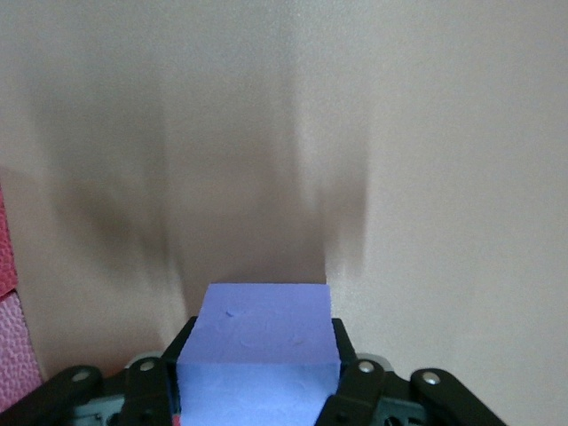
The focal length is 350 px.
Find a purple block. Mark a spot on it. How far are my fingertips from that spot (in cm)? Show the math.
Where the fingertips would meet: at (265, 346), depth ≈ 16.4 cm
Purple block: at (259, 359), depth ≈ 11.5 cm
Forward = object depth − fingertip depth = 11.5 − 16.4 = -4.9 cm
Right of the fingertips ≈ 0.1 cm
Down from the fingertips ≈ -1.4 cm
Distance = √(forward² + right² + down²) = √((-4.9)² + 0.1² + (-1.4)²) = 5.1 cm
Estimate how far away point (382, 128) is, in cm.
15.5
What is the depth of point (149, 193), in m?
0.16
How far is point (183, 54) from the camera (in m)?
0.14
